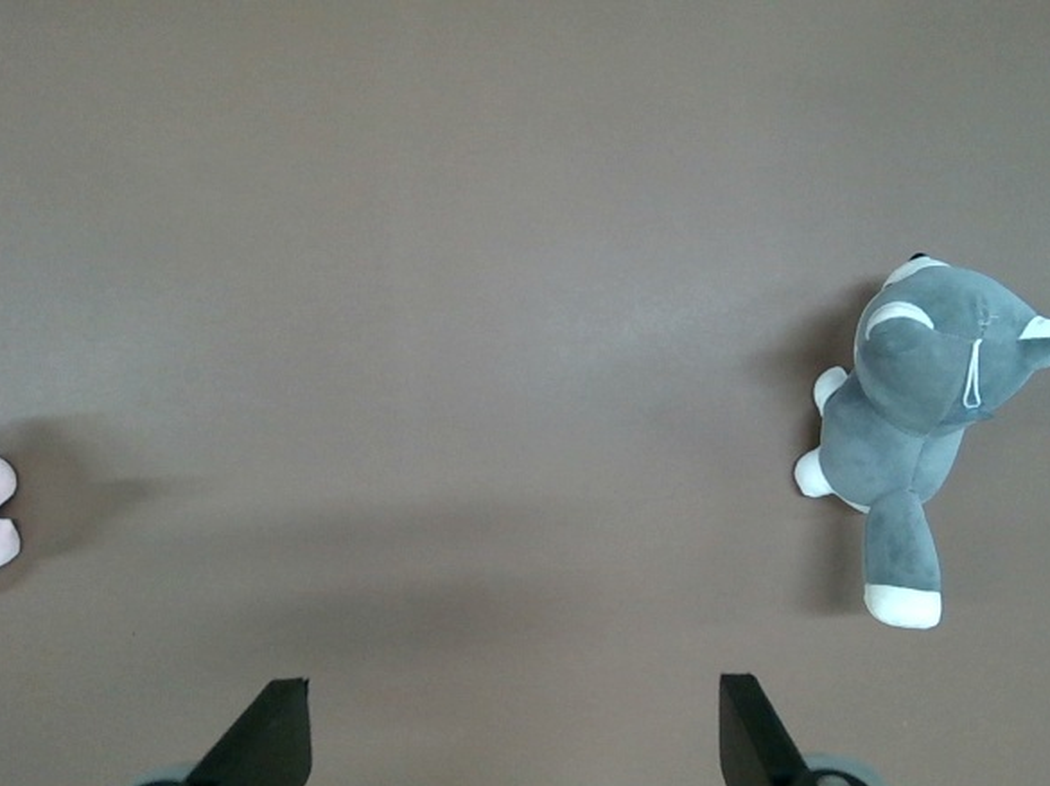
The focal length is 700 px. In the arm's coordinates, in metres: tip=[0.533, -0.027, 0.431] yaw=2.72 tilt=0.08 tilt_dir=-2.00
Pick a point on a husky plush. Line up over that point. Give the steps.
Husky plush: at (948, 341)
Going straight down, the gripper lands at: (543, 484)
Error right in the image: about 0.269 m
Error up in the image: about 0.105 m
Image right, in the arm's axes = (cos(yaw), sin(yaw)) = (cos(2.72), sin(2.72)) = (-0.912, 0.409)
Image up, in the arm's axes = (-sin(yaw), cos(yaw)) = (-0.409, -0.912)
Move = error right * image right + error up * image up = 0.269 * (-0.912, 0.409) + 0.105 * (-0.409, -0.912) = (-0.288, 0.014) m
Goal = tip + move = (0.533, -0.027) + (-0.288, 0.014) = (0.245, -0.013) m
Distance to move = sqrt((-0.288)^2 + 0.014^2) = 0.288 m
Already lined up (within 0.02 m)? 0.288 >= 0.02, so no
